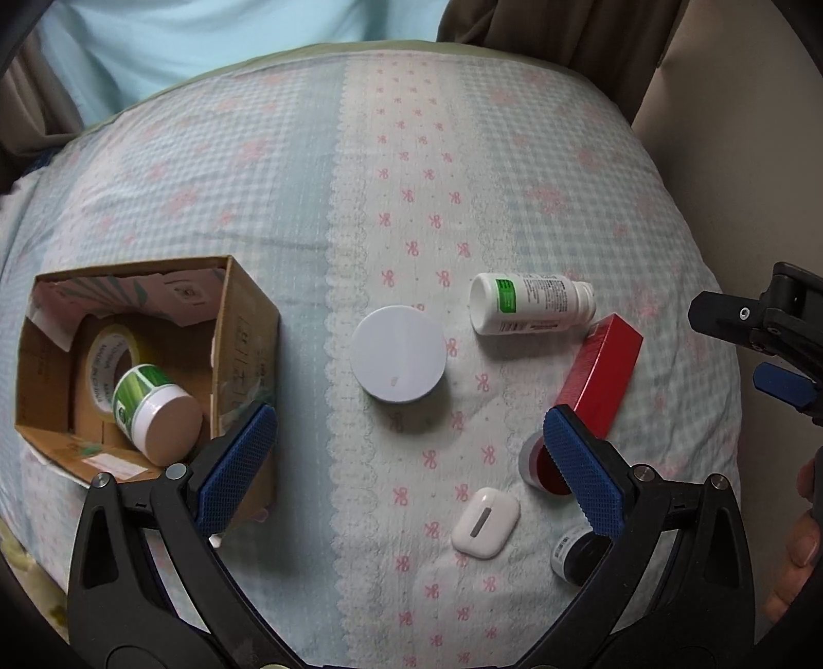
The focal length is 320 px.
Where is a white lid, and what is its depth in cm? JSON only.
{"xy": [398, 347], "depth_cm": 21.7}
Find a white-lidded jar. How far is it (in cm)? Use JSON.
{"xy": [504, 303], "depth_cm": 22.3}
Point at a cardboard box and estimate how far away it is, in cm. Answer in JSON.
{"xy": [175, 305], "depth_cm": 21.0}
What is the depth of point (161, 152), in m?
0.328
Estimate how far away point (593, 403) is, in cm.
20.8
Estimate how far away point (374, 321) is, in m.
0.222
